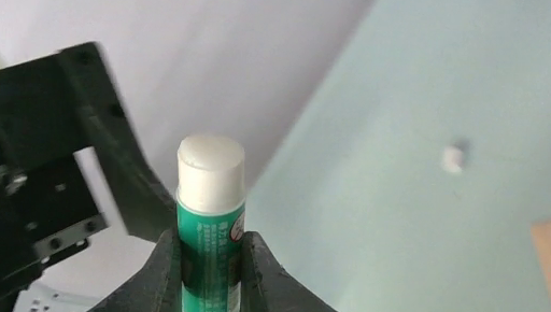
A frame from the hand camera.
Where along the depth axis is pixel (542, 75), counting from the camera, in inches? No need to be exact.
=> 21 inches or so.
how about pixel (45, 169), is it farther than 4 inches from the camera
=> yes
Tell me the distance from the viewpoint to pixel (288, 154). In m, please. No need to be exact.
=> Estimated at 0.80 metres.
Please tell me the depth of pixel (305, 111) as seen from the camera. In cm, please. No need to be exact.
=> It's roughly 83 centimetres from the lens.
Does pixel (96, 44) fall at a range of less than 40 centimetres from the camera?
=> yes
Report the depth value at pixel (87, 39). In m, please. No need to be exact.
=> Somewhere near 0.68 metres.
